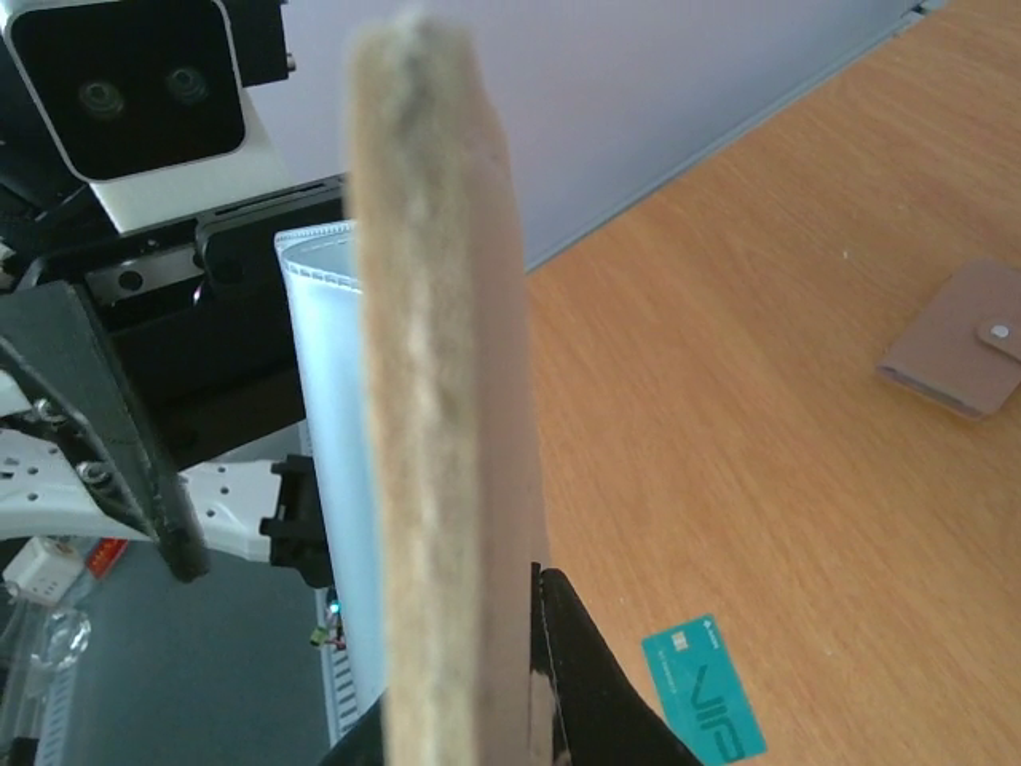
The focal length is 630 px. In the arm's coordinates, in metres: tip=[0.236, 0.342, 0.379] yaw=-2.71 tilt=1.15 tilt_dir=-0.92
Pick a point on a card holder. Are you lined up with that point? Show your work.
Card holder: pixel (954, 358)
Going straight down, the gripper lands: below the picture
Offset right in the picture: about 0.166 m
Offset up in the picture: about 0.234 m
Picture right, in the arm's axes = (cos(yaw), sin(yaw)) = (cos(-2.71), sin(-2.71)) = (-0.908, -0.418)
Picture up, in the arm's axes = (-sin(yaw), cos(yaw)) = (0.418, -0.908)
Move = offset right * picture right + offset up * picture up = 0.166 * (-0.908, -0.418) + 0.234 * (0.418, -0.908) = (-0.053, -0.282) m
New position = tip + move = (0.236, 0.342) + (-0.053, -0.282) = (0.183, 0.060) m
Length of the move = sqrt((-0.053)^2 + (-0.282)^2) = 0.287 m
Lined up (within 0.02 m)? 0.287 >= 0.02, so no
